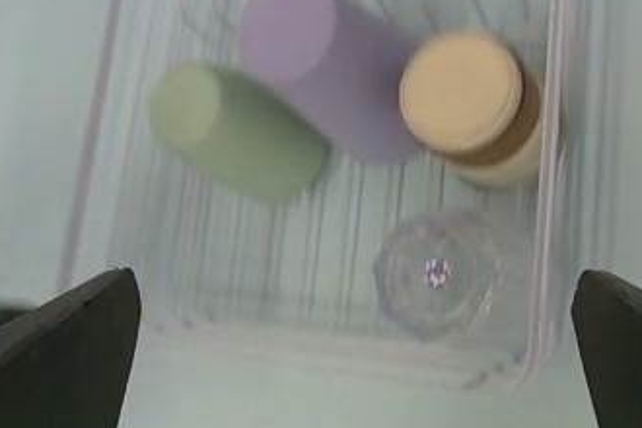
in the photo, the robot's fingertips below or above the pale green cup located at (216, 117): Below.
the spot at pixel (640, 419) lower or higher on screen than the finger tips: Lower.
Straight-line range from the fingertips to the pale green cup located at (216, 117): 29.6 cm.
